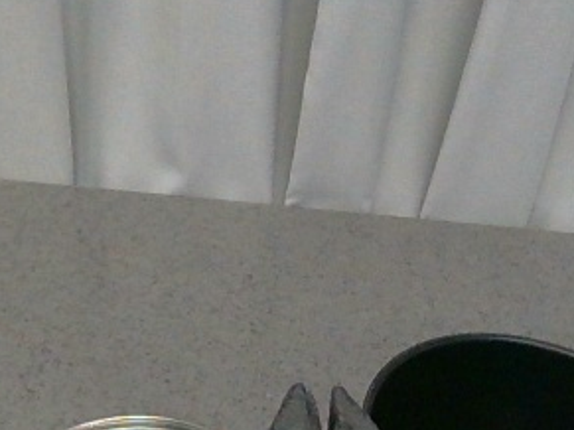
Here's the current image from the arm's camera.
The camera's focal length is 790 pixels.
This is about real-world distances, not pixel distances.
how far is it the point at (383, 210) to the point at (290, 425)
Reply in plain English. Straight-line distance, the point at (383, 210) to the point at (290, 425): 661 mm.
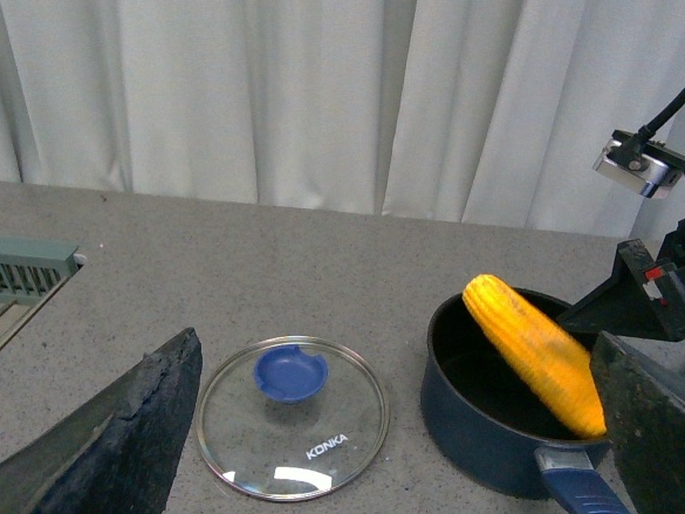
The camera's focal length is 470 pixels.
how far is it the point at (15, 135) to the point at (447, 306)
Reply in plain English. Straight-line distance, the point at (15, 135) to the point at (447, 306): 728 mm.
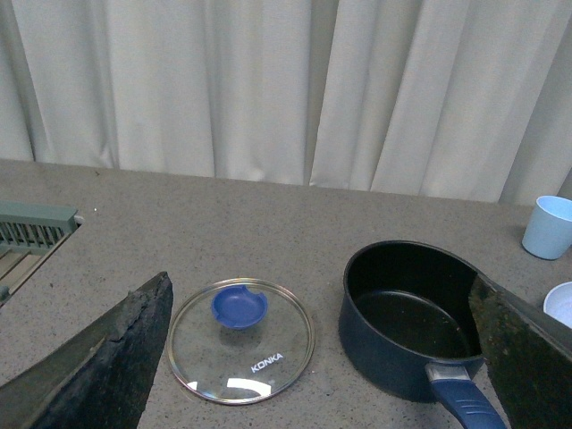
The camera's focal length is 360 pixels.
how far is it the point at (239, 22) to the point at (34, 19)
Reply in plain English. Straight-line distance, the point at (239, 22) to the point at (34, 19): 347 mm.
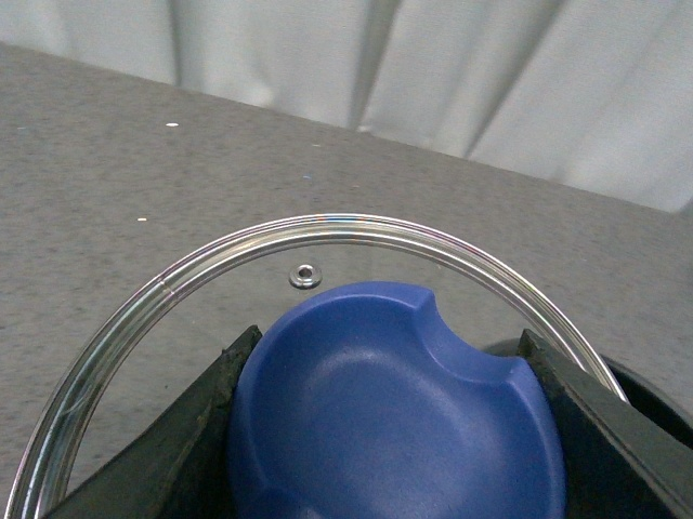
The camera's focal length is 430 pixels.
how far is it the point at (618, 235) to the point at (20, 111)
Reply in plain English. Straight-line distance, the point at (618, 235) to the point at (20, 111): 587 mm.
